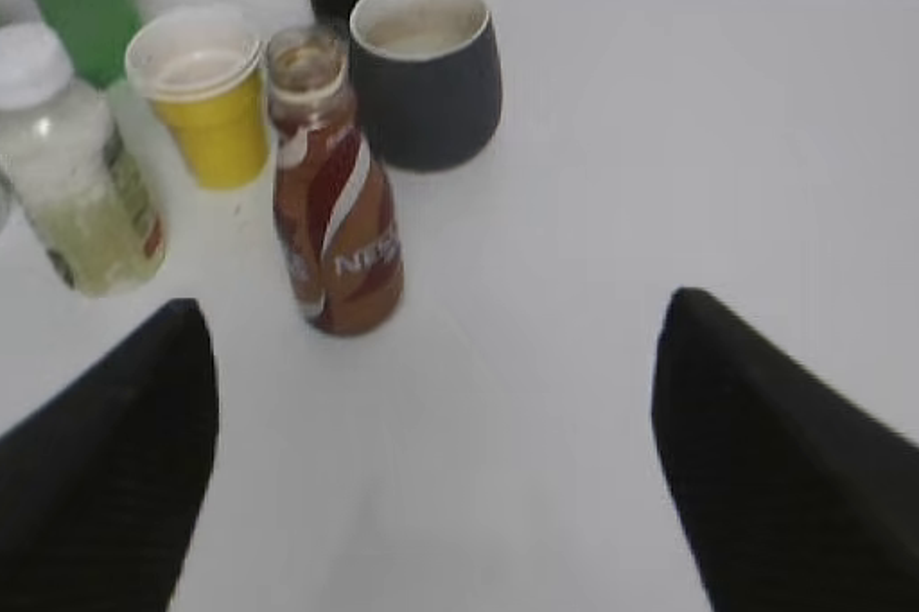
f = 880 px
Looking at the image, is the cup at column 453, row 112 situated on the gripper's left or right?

Right.

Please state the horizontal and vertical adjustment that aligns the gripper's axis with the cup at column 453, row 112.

Right 1.4 cm, then down 9.0 cm.

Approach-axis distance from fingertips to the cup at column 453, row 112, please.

34.6 cm.

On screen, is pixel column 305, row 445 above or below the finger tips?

Below.

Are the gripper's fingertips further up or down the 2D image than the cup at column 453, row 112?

Down.

